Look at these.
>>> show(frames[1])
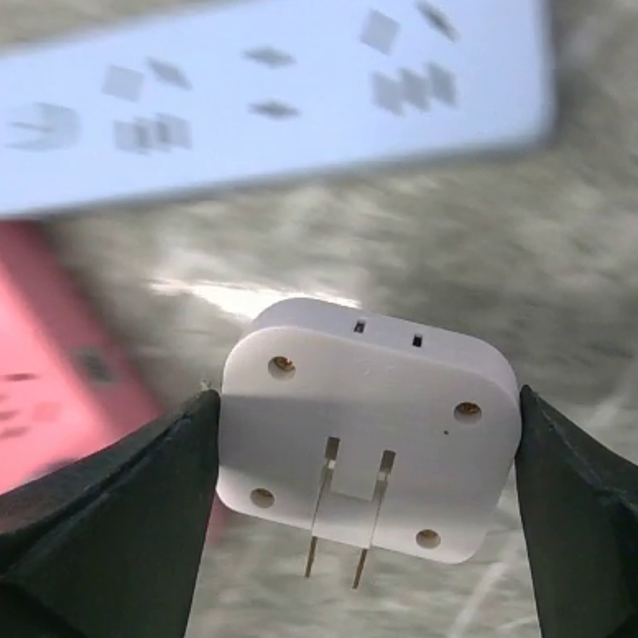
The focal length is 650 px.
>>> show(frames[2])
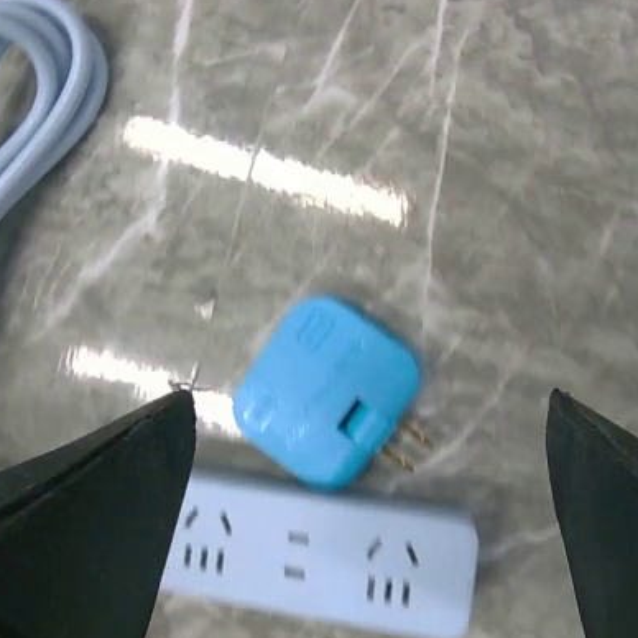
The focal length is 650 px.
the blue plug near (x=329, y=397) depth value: 241 millimeters
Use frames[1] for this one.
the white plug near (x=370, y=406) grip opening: 63 millimeters
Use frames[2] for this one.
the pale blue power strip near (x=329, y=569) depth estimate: 235 millimeters
